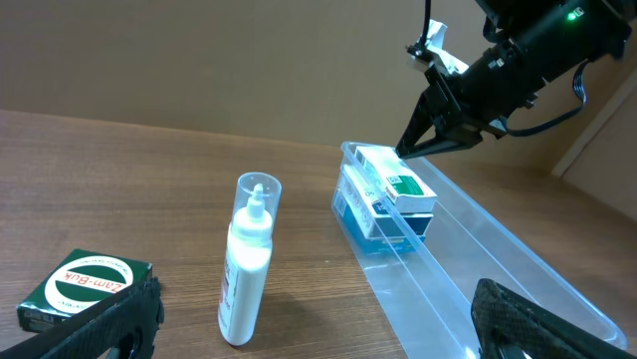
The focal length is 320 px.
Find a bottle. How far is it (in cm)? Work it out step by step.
Location: (249, 249)
Endpoints: (226, 256), (268, 262)
Size in pixels = sqrt((268 - 226)^2 + (262 - 256)^2) = 42 px
Real size ≈ 2.9 cm
Distance from the camera = focal length * real size / size in pixels = 320 * 2.9 / 42 = 22.1 cm
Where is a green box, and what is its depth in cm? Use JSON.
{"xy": [92, 274], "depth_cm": 25.3}
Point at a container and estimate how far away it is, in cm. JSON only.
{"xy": [423, 280], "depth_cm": 27.2}
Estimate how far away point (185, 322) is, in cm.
26.7
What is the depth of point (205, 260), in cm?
33.0
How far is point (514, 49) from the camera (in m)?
0.269
